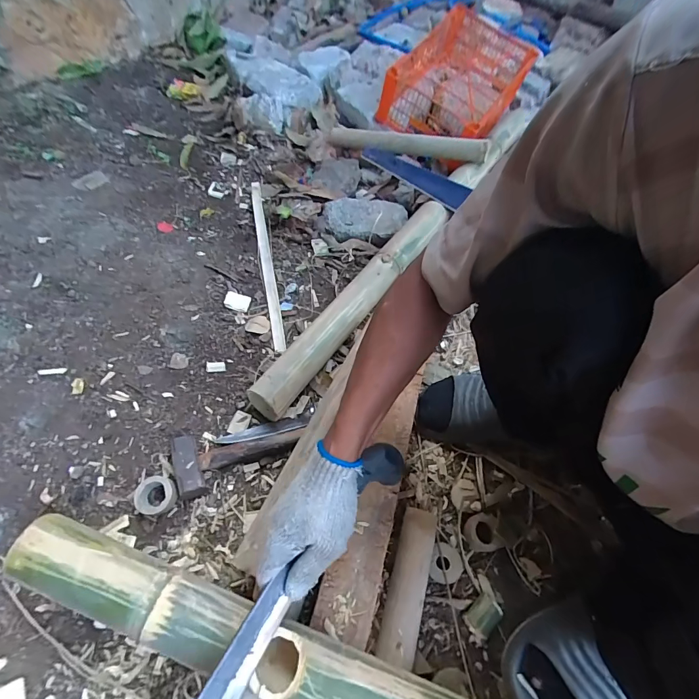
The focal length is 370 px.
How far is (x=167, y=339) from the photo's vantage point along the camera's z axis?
630 mm

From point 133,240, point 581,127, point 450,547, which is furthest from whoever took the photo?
point 133,240

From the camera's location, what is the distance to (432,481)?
0.554 metres

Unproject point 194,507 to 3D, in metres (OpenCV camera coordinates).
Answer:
(-0.212, 0.217, 0.514)

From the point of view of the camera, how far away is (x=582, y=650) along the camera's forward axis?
42.6 centimetres

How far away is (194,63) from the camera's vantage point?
1.264 meters

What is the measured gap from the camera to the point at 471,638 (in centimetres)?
46.3

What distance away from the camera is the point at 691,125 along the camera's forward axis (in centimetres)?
18.3

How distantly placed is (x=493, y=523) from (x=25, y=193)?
101.5 centimetres

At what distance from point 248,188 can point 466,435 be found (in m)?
0.748

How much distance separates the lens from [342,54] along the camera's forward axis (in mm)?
1229

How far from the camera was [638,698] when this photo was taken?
318 mm

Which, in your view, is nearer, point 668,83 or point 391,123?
point 668,83

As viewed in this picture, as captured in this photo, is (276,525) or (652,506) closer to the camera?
(652,506)

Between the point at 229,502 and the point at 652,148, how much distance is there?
560 millimetres

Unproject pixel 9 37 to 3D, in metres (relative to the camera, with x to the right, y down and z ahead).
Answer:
(-0.918, -0.841, 1.011)

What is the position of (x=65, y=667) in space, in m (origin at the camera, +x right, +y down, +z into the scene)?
(-0.313, 0.350, 0.412)

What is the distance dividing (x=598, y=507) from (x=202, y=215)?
0.922m

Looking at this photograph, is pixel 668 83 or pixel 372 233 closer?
pixel 668 83

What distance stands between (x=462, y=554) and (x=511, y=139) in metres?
0.943

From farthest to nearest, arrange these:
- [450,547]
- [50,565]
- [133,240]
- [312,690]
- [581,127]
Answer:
1. [133,240]
2. [450,547]
3. [50,565]
4. [312,690]
5. [581,127]

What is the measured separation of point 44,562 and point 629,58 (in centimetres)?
60.1

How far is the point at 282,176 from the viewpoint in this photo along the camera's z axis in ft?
2.997
